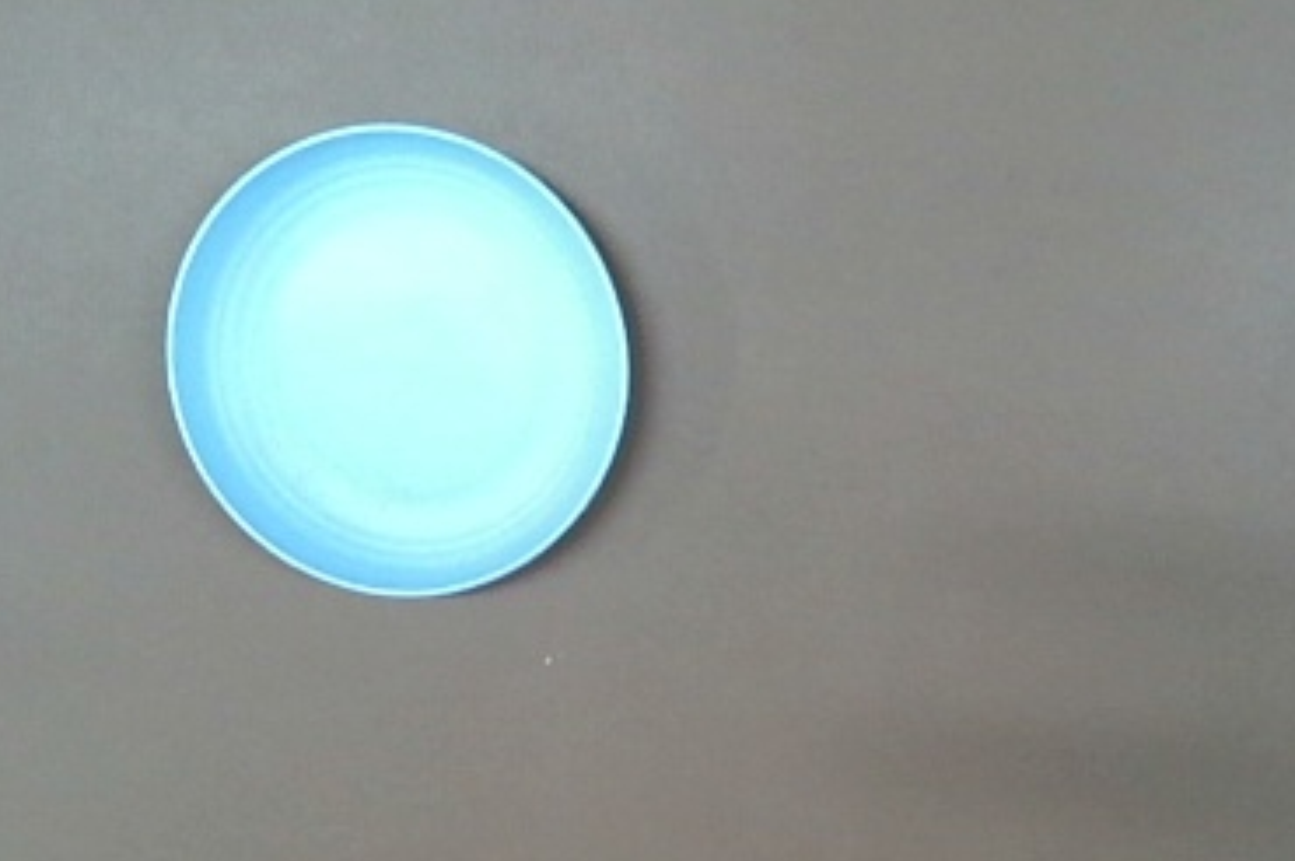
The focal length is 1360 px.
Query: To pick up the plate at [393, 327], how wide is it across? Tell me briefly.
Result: Roughly 19.9 centimeters.
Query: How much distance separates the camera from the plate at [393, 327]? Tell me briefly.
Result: The depth is 59.2 centimeters.
